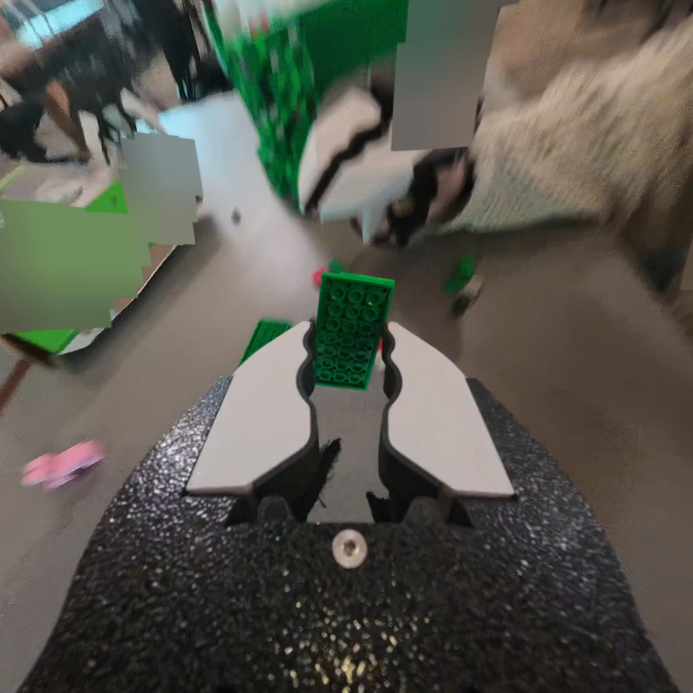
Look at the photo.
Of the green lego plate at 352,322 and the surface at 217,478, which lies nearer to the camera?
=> I'd say the surface at 217,478.
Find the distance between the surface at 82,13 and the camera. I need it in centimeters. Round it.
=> 185 cm from the camera.
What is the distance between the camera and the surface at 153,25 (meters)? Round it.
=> 1.37 m or so.
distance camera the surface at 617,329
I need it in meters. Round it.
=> Maybe 0.21 m.
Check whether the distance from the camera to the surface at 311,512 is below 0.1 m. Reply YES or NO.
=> NO.
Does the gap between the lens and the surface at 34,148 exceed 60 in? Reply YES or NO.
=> YES.
